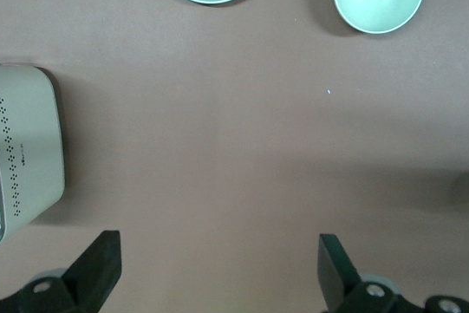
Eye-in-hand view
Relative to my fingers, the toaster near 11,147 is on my left.
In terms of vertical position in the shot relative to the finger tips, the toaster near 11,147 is further up.
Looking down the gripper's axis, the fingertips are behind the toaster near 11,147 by 0.29 m.
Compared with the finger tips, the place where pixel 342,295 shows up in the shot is lower.
